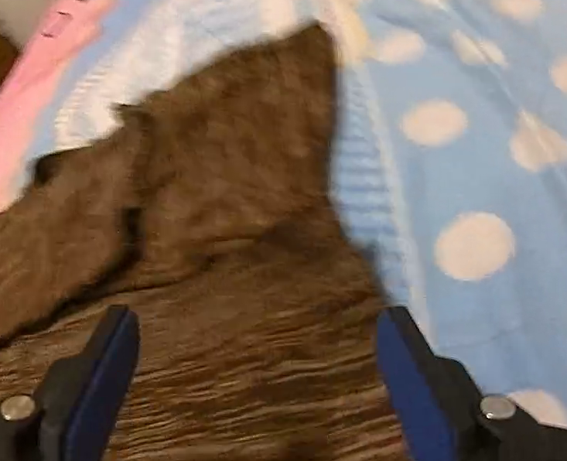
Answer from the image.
pixel column 192, row 421 behind pixel column 529, row 438 (depth)	4.6 in
pixel column 59, row 340 behind pixel column 284, row 197 (depth)	1.9 in
pixel column 130, row 418 behind pixel column 9, row 444 (depth)	5.4 in
depth margin pixel column 205, row 232 over the small brown garment at column 235, row 410	2.3 in
Euclidean distance pixel column 192, row 421 to the small brown garment at column 235, row 410	0.9 in
